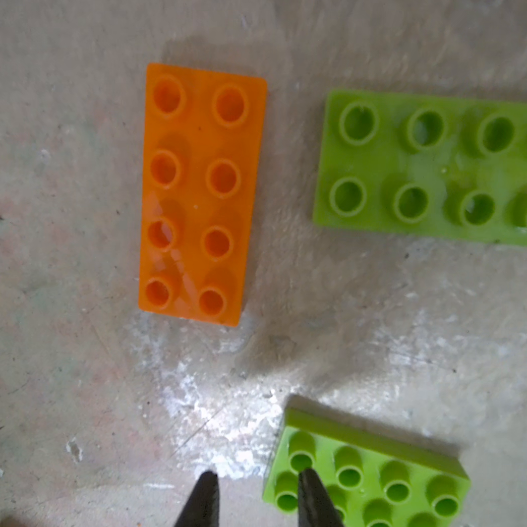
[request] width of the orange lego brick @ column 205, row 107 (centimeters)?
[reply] approx. 3.2 cm
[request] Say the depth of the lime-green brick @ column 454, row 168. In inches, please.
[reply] approx. 3.4 in
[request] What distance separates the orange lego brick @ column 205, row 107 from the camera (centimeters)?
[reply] approx. 8.8 cm
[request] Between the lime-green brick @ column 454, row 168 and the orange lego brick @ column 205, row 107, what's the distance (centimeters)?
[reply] approx. 6.5 cm
